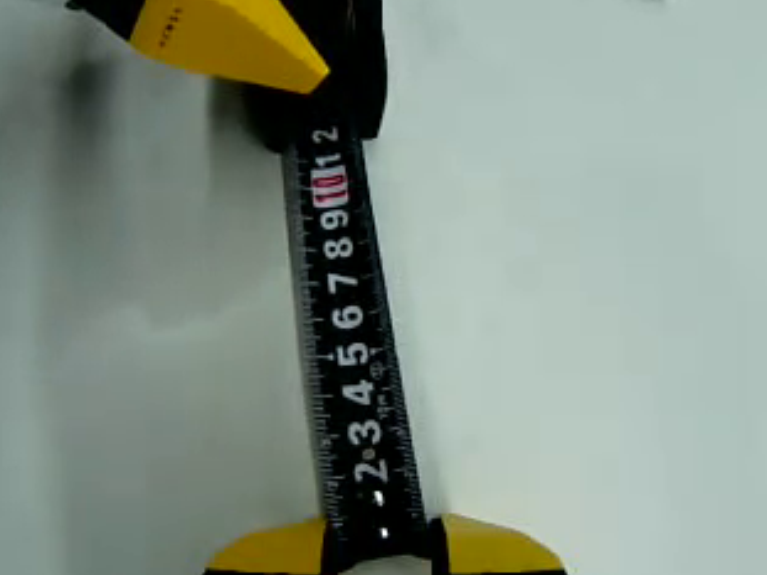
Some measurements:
Operator: Hey, how wide's the tape measure located at <368, 479>?
Robot: It's about 23 mm across.
